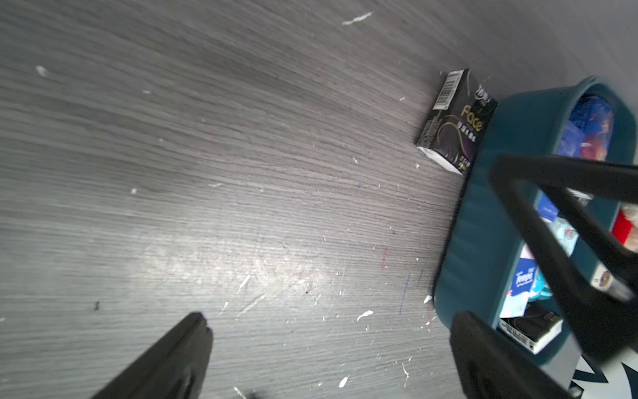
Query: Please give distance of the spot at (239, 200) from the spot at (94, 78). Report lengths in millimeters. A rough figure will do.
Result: 85mm
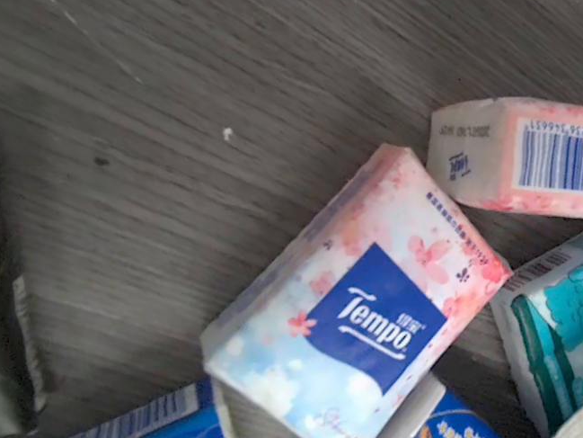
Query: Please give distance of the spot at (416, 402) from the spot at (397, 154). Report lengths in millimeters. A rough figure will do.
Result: 70mm
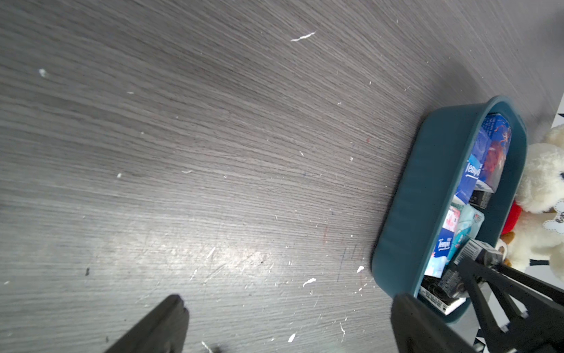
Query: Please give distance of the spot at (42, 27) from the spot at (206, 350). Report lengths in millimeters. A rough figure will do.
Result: 228mm
